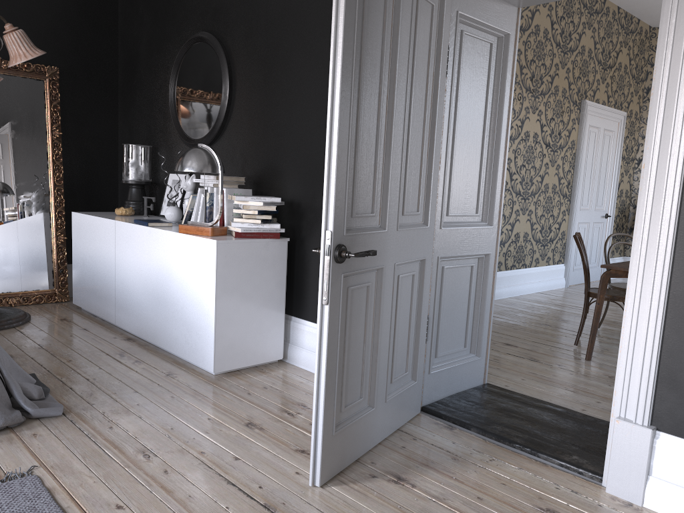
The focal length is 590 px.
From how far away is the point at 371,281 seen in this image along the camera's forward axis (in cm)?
270

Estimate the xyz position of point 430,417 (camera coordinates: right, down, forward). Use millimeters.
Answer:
(500, 841, 3346)

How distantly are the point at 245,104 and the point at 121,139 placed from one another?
217cm

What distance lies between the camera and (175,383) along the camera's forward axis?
364 cm

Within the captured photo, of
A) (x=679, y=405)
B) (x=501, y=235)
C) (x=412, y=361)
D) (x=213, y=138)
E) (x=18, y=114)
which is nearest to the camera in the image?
(x=679, y=405)

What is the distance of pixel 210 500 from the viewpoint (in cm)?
234

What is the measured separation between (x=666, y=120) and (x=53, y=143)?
511 centimetres

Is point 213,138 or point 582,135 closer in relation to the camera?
point 213,138

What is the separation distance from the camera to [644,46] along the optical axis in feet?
29.7

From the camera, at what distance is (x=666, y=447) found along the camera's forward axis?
2419 mm

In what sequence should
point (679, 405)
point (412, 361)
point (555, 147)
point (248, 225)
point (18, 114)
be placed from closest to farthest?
point (679, 405) < point (412, 361) < point (248, 225) < point (18, 114) < point (555, 147)

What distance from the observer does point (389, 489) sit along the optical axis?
2.51 metres

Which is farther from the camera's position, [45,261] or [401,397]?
[45,261]

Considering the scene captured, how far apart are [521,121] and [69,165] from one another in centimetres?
494

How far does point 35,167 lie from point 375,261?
13.6 feet

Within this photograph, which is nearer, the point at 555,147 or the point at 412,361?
the point at 412,361

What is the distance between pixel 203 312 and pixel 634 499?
8.40 feet

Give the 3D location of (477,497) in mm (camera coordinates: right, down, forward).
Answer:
(565, 960, 2476)

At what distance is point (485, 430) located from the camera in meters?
3.13

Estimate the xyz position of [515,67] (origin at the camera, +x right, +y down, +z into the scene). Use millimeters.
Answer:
(1052, -1217, 3594)

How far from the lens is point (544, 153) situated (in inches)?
291

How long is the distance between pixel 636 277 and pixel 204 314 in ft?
8.11

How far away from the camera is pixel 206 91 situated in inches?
186
